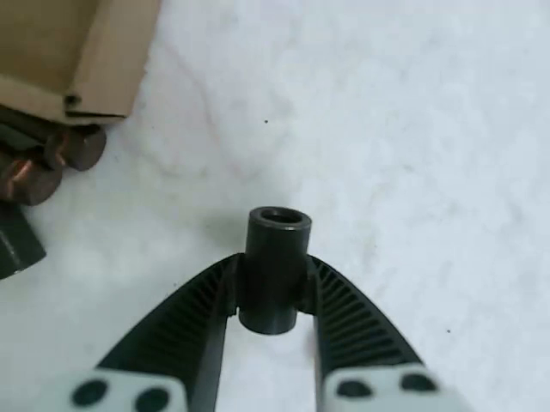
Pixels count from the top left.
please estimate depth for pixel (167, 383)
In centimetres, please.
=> 7.3 centimetres
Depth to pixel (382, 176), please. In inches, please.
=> 5.3 inches
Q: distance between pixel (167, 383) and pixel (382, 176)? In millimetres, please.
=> 93 millimetres
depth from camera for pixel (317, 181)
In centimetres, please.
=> 13.3 centimetres
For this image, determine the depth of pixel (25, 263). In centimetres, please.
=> 12.0 centimetres
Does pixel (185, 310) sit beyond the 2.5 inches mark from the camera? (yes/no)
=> yes
